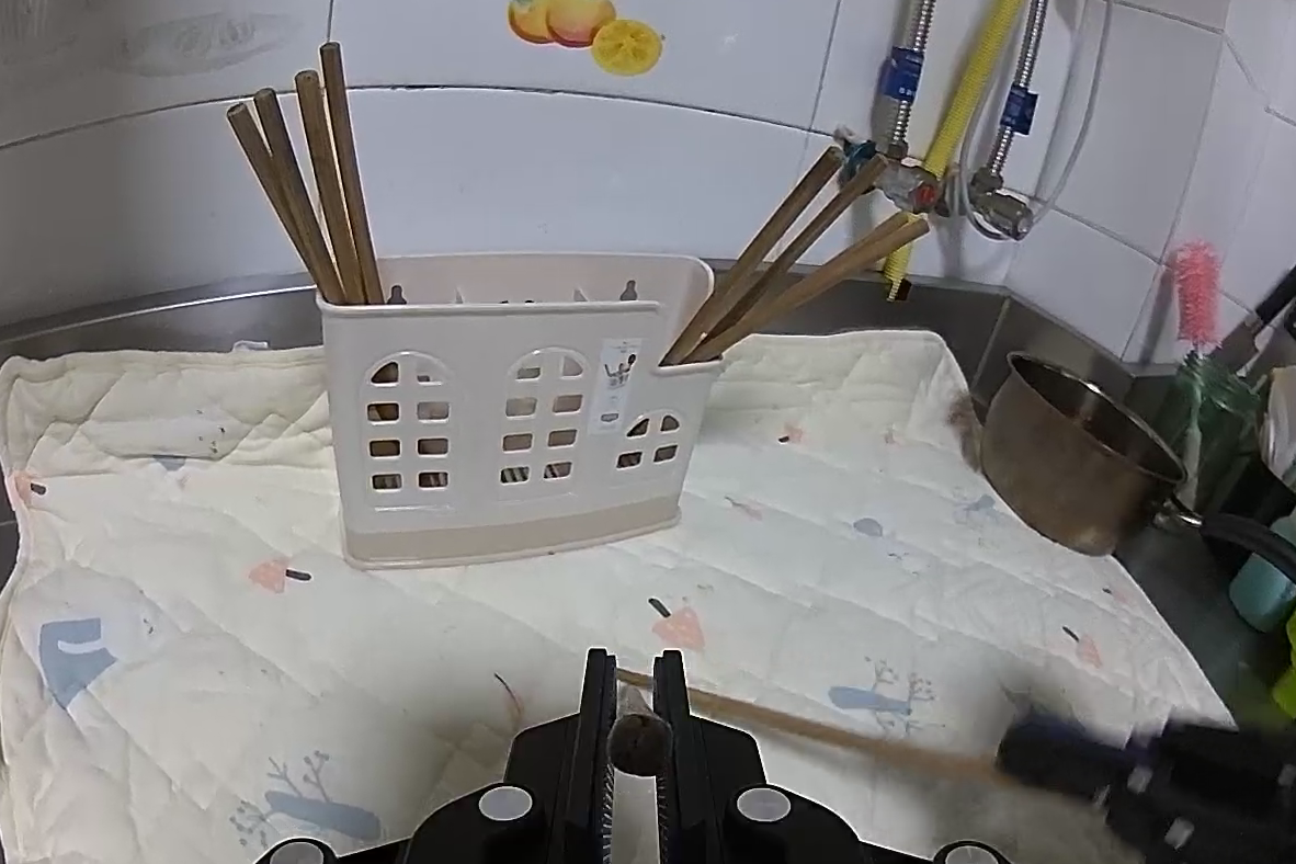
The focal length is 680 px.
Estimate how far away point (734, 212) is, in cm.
45.0
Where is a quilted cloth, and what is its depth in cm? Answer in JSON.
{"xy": [193, 690], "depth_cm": 24.3}
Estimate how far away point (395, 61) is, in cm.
29.3
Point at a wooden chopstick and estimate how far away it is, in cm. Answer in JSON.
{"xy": [827, 165], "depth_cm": 22.4}
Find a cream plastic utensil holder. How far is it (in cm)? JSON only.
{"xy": [510, 412], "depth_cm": 29.9}
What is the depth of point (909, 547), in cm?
41.5
